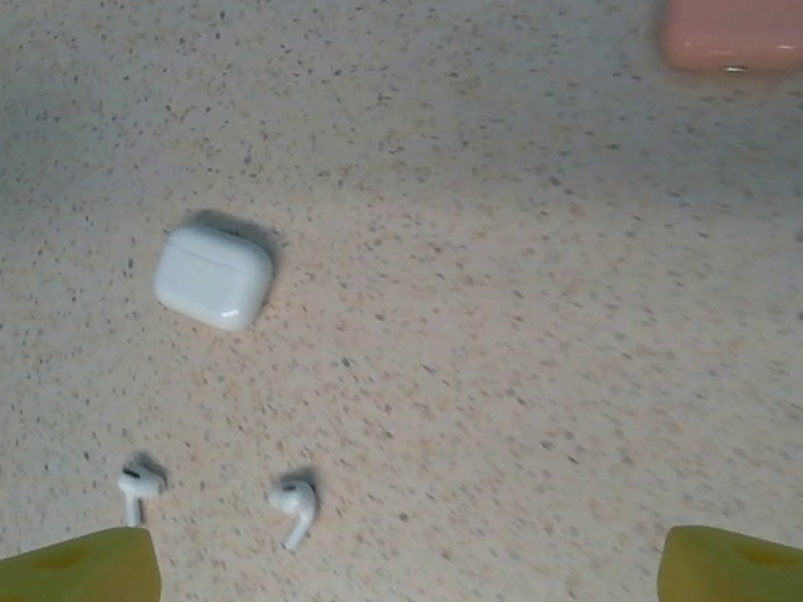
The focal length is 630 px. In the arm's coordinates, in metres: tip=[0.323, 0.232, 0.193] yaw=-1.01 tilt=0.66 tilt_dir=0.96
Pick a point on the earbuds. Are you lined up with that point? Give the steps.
Earbuds: pixel (296, 508)
Where the gripper would land if lowered straight down: (529, 465)
Gap right in the image ≈ -0.102 m
Gap up in the image ≈ -0.020 m
Image right, in the arm's axes = (cos(yaw), sin(yaw)) = (cos(-1.01), sin(-1.01)) = (0.532, -0.847)
Image up, in the arm's axes = (-sin(yaw), cos(yaw)) = (0.847, 0.532)
Move = gap right * image right + gap up * image up = -0.102 * (0.532, -0.847) + (-0.020) * (0.847, 0.532) = (-0.071, 0.076) m
New position = tip + move = (0.323, 0.232) + (-0.071, 0.076) = (0.252, 0.308) m
Length of the move = sqrt((-0.071)^2 + 0.076^2) = 0.104 m
Lined up (within 0.02 m)? 0.104 >= 0.02, so no
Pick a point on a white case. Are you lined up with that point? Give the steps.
White case: pixel (214, 273)
Where the gripper would land if lowered straight down: (529, 465)
Gap right in the image ≈ -0.141 m
Gap up in the image ≈ 0.087 m
Image right, in the arm's axes = (cos(yaw), sin(yaw)) = (cos(-1.01), sin(-1.01)) = (0.532, -0.847)
Image up, in the arm's axes = (-sin(yaw), cos(yaw)) = (0.847, 0.532)
Move = gap right * image right + gap up * image up = -0.141 * (0.532, -0.847) + 0.087 * (0.847, 0.532) = (-0.001, 0.166) m
New position = tip + move = (0.323, 0.232) + (-0.001, 0.166) = (0.322, 0.398) m
Length of the move = sqrt((-0.001)^2 + 0.166^2) = 0.166 m
Lined up (within 0.02 m)? 0.166 >= 0.02, so no
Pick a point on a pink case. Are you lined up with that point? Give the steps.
Pink case: pixel (745, 10)
Where the gripper would land if lowered straight down: (529, 465)
Gap right in the image ≈ 0.090 m
Gap up in the image ≈ 0.174 m
Image right, in the arm's axes = (cos(yaw), sin(yaw)) = (cos(-1.01), sin(-1.01)) = (0.532, -0.847)
Image up, in the arm's axes = (-sin(yaw), cos(yaw)) = (0.847, 0.532)
Move = gap right * image right + gap up * image up = 0.090 * (0.532, -0.847) + 0.174 * (0.847, 0.532) = (0.195, 0.016) m
New position = tip + move = (0.323, 0.232) + (0.195, 0.016) = (0.518, 0.248) m
Length of the move = sqrt(0.195^2 + 0.016^2) = 0.196 m
Lined up (within 0.02 m)? 0.196 >= 0.02, so no
